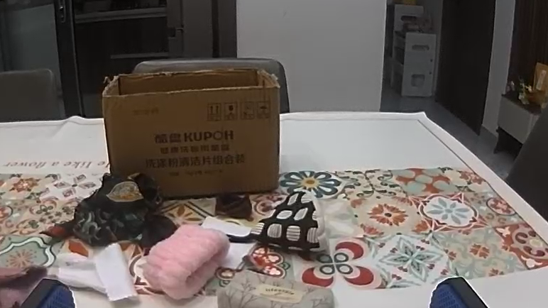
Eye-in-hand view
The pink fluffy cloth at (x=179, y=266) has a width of 64 mm.
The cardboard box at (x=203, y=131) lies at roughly 565 mm from the camera.
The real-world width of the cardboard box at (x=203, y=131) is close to 228 mm.
